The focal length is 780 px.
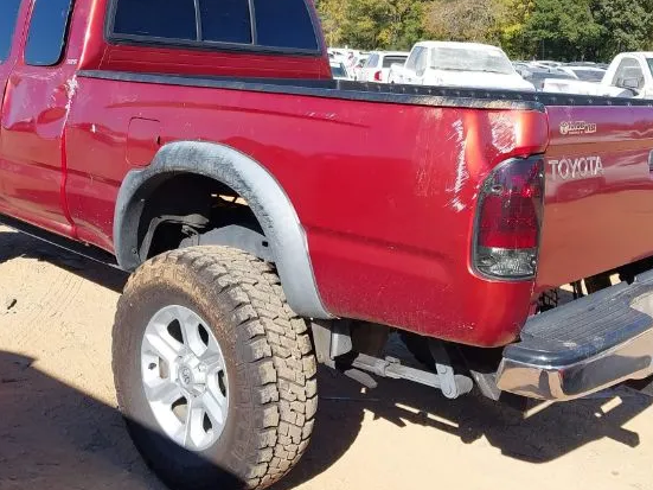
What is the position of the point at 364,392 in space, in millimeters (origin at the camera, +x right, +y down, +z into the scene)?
(185, 726, 3955)

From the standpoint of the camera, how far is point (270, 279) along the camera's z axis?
2.72 meters

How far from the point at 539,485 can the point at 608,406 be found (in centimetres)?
96

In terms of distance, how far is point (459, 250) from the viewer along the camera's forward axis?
7.00 ft

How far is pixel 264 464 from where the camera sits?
261cm

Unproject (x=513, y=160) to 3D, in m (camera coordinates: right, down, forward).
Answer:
(0.49, -0.22, 2.09)

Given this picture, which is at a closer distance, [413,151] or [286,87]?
[413,151]

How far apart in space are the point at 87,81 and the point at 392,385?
2115 millimetres

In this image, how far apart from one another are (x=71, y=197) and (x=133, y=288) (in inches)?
28.9

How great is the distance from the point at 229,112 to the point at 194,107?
19cm

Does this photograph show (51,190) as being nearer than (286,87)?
No

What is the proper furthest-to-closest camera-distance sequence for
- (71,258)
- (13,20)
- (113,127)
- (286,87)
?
(71,258) → (13,20) → (113,127) → (286,87)

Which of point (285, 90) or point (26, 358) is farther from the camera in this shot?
point (26, 358)

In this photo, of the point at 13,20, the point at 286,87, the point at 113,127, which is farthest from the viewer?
the point at 13,20

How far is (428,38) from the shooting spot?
5629cm

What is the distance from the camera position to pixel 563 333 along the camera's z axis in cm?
237

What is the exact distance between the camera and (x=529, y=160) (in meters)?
2.10

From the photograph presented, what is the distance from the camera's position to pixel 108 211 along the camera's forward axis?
10.7ft

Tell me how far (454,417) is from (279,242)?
1.68m

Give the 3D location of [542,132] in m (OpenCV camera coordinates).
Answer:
(0.57, -0.30, 2.10)

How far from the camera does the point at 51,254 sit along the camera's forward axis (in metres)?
6.06

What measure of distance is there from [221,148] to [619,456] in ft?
7.15

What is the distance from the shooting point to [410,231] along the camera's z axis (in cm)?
222
